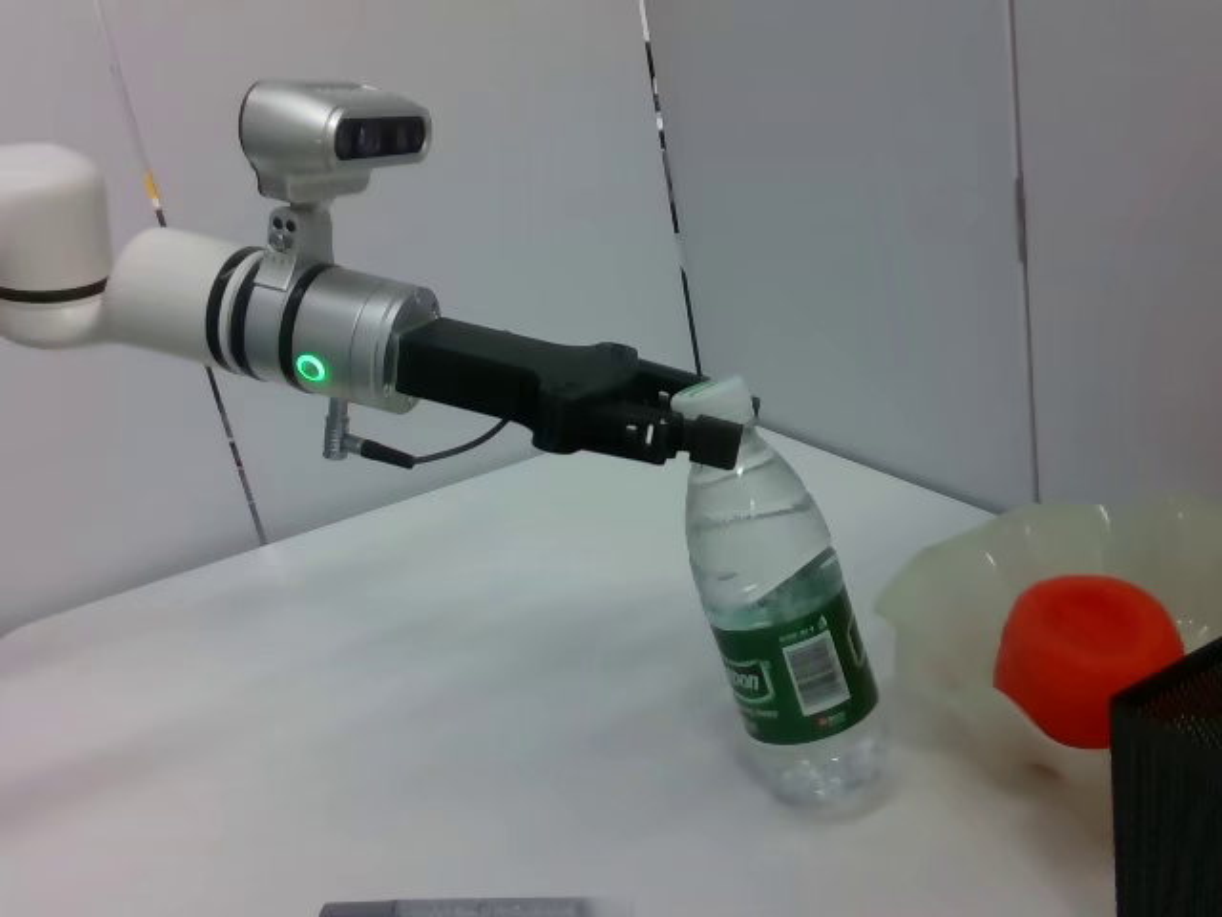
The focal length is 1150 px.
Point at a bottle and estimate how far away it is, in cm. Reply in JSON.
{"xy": [766, 568], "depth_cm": 45.8}
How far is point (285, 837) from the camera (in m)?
0.549
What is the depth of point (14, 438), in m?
0.827
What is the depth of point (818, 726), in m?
0.475
